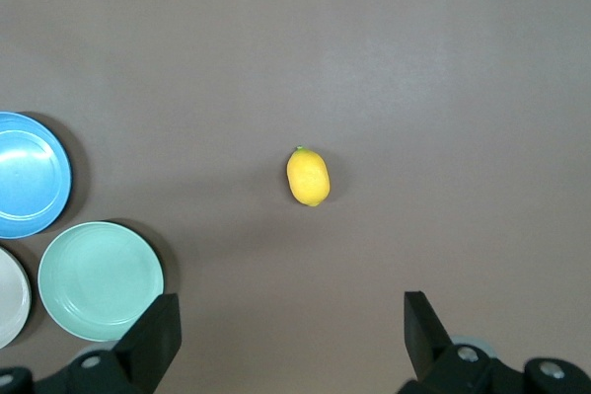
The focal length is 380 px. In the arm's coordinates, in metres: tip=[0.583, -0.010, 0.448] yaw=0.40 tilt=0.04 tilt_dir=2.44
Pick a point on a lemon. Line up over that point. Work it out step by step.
Lemon: at (308, 176)
Where the gripper would land: (312, 178)
Offset right in the picture ≈ -0.006 m
Offset up in the picture ≈ 0.005 m
Picture right, in the arm's axes = (cos(yaw), sin(yaw)) = (cos(0.40), sin(0.40)) = (0.921, 0.389)
Picture up, in the arm's axes = (-sin(yaw), cos(yaw)) = (-0.389, 0.921)
Move = offset right × picture right + offset up × picture up = -0.006 × (0.921, 0.389) + 0.005 × (-0.389, 0.921) = (-0.007, 0.002) m
New position = tip + move = (0.583, -0.010) + (-0.007, 0.002) = (0.576, -0.008) m
Length of the move = √((-0.007)² + 0.002²) = 0.007 m
Lined up to begin with (within 0.02 m)? 0.007 < 0.02, so yes
